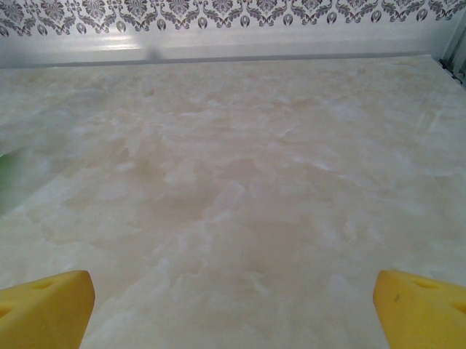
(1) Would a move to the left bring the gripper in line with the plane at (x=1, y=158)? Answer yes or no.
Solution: Yes.
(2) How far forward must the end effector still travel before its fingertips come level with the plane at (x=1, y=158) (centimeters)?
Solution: Around 19.3 centimeters forward.
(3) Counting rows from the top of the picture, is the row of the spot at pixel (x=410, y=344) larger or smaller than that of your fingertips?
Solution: The row number is larger for the spot at pixel (x=410, y=344).
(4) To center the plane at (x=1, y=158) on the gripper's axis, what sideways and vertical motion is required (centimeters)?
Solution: Move the gripper 22.8 centimeters left and 3.2 centimeters down.
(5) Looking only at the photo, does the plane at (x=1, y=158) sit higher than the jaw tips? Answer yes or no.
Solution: Yes.
